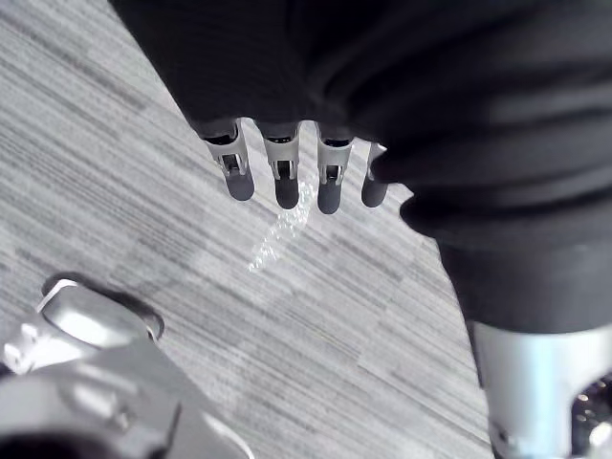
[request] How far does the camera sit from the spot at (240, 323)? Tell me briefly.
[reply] The camera sees the spot at (240, 323) at a depth of 54.6 cm.
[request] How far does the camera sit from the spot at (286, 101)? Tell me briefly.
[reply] The camera sees the spot at (286, 101) at a depth of 8.2 cm.
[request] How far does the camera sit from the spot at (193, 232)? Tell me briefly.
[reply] The camera sees the spot at (193, 232) at a depth of 52.8 cm.
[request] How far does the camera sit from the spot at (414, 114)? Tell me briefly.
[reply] The camera sees the spot at (414, 114) at a depth of 5.8 cm.
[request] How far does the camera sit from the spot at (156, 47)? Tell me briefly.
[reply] The camera sees the spot at (156, 47) at a depth of 6.8 cm.
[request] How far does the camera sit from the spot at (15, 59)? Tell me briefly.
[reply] The camera sees the spot at (15, 59) at a depth of 47.4 cm.
